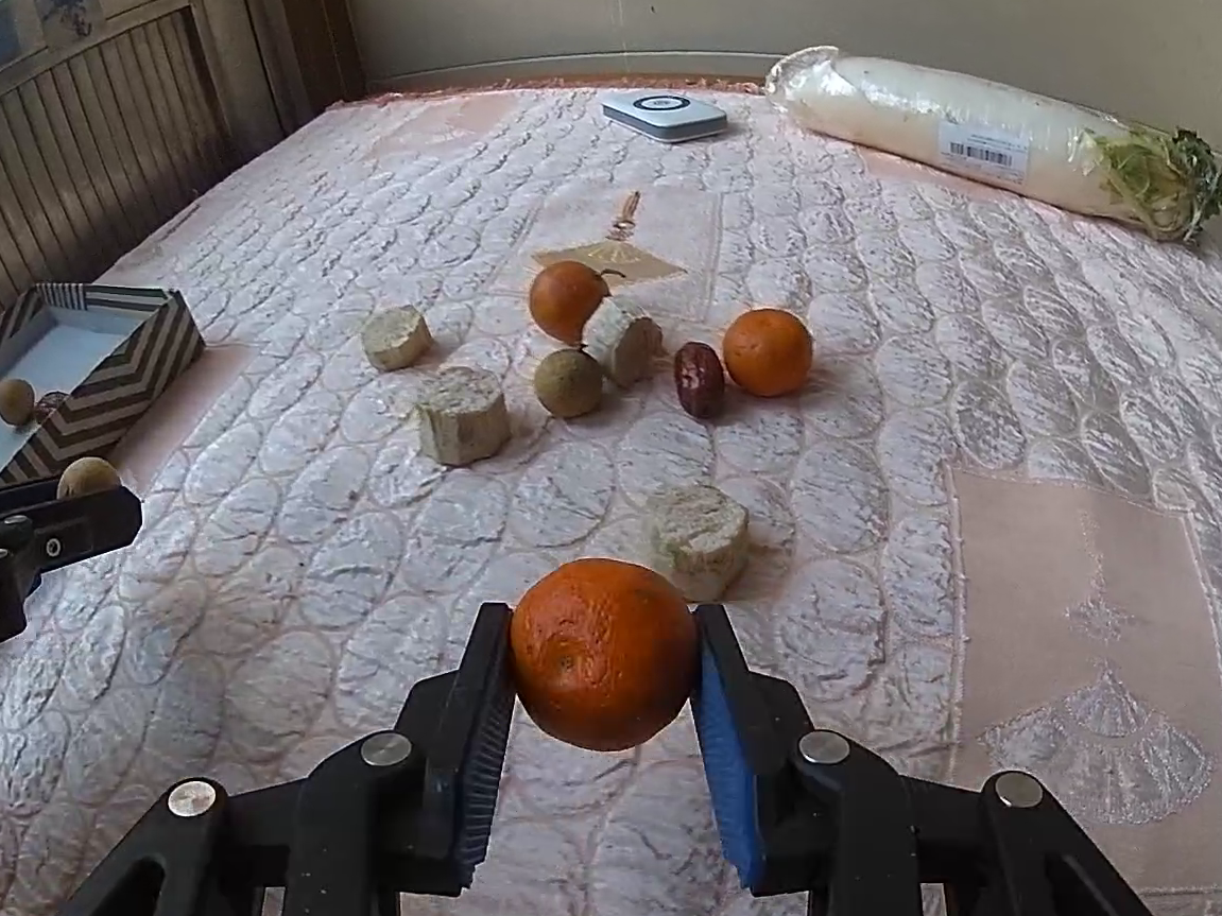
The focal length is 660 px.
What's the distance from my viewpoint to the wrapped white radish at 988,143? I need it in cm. 31.4cm
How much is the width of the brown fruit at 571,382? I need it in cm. 2.5cm
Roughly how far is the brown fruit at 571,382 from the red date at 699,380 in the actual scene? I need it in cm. 4.3cm
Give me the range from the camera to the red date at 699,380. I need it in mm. 216mm
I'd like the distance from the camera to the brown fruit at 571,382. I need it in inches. 8.6in
